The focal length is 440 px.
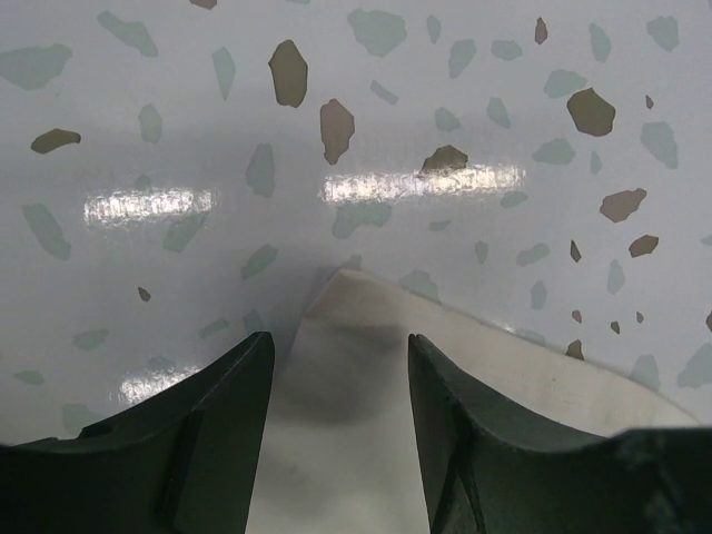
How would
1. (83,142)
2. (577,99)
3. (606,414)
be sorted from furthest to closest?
(606,414)
(577,99)
(83,142)

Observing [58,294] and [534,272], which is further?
[534,272]

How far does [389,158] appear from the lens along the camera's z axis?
15.2 centimetres

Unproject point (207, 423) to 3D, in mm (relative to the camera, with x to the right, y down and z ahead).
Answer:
(-30, 29, 82)

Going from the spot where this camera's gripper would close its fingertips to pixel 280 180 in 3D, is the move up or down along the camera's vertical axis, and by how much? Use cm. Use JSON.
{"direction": "up", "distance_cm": 5.5}

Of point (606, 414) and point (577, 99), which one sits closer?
point (577, 99)

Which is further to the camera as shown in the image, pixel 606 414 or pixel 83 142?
pixel 606 414

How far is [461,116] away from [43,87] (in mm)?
134

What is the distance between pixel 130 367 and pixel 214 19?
118 mm

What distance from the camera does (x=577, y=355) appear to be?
17.9cm

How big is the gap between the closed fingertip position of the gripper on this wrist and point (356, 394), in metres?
0.028

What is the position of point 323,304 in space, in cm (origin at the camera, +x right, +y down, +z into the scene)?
(-1.4, 1.2, 15.6)

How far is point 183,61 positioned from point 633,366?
0.210 m

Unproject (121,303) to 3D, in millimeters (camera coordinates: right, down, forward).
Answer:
(-81, 11, 144)

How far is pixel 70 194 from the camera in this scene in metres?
0.136

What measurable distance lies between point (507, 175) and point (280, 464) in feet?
0.452

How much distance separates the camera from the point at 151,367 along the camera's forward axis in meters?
0.149

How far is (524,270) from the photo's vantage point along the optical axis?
16.8 centimetres

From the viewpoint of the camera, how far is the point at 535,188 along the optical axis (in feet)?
0.537

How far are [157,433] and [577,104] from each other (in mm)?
171

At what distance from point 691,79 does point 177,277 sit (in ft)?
0.680

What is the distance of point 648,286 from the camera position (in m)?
0.180

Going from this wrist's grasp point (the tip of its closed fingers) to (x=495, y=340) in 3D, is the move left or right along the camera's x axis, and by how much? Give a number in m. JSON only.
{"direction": "right", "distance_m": 0.060}

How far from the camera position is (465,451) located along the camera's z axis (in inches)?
2.84

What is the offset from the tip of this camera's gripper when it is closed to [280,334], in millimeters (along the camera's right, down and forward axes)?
(-21, -2, 7)

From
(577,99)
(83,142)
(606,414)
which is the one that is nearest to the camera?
(83,142)

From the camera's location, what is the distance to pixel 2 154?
13.1 cm
